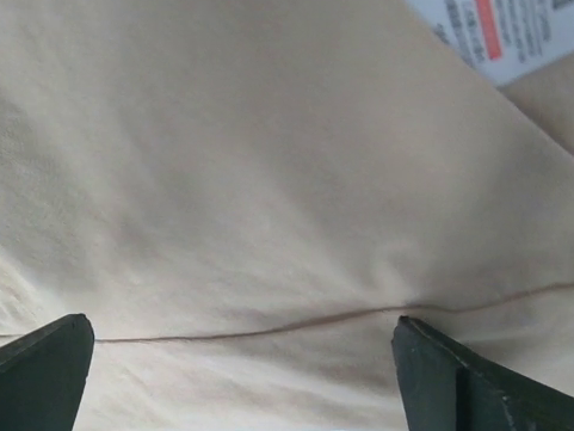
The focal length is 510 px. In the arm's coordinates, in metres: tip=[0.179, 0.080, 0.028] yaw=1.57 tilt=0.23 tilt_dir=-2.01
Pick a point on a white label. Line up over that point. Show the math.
White label: at (516, 18)
Going straight down, the gripper lands at: (246, 299)
Error right in the picture ~ 0.052 m
Error up in the picture ~ 0.084 m
Picture right, in the arm's axes = (cos(yaw), sin(yaw)) = (cos(1.57), sin(1.57)) = (0.001, 1.000)
Picture up, in the arm's axes = (-sin(yaw), cos(yaw)) = (-1.000, 0.001)
Move = error right * picture right + error up * picture up = 0.052 * (0.001, 1.000) + 0.084 * (-1.000, 0.001) = (-0.084, 0.052) m
Goal = tip + move = (0.179, 0.080) + (-0.084, 0.052) = (0.095, 0.132) m
Length of the move = sqrt((-0.084)**2 + 0.052**2) = 0.099 m
Lined up to begin with (within 0.02 m)? 0.099 >= 0.02, so no
